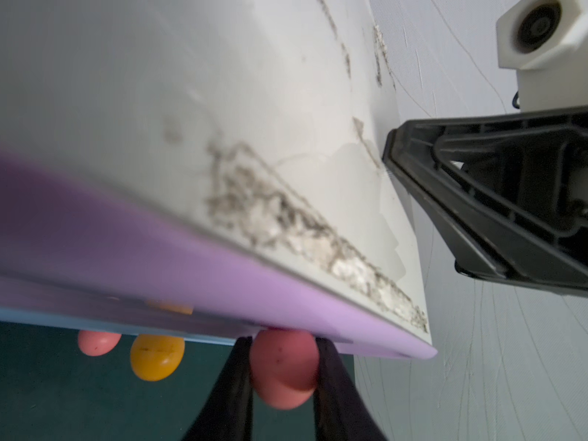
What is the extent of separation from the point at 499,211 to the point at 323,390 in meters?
0.095

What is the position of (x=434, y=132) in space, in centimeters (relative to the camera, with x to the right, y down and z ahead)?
(6.2, -3.7, 11.1)

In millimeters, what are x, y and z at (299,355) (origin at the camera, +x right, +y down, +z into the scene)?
(2, 39, 77)

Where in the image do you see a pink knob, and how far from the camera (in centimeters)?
(99, 341), 15.1 centimeters

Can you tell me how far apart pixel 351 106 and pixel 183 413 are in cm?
27.7

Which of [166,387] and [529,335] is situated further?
[529,335]

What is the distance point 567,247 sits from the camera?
0.096 meters

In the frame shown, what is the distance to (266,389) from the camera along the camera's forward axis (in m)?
0.075

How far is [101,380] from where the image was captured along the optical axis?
18.4 cm

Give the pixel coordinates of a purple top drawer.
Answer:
(128,247)

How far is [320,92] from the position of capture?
0.066m

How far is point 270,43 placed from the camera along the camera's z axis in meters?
0.052

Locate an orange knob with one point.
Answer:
(157,357)

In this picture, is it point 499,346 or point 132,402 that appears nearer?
point 132,402

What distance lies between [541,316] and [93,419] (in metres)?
0.672

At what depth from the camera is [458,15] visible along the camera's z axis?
40.2cm

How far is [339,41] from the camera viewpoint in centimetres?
8.7

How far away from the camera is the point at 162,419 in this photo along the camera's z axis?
0.212m

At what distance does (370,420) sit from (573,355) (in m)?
0.612
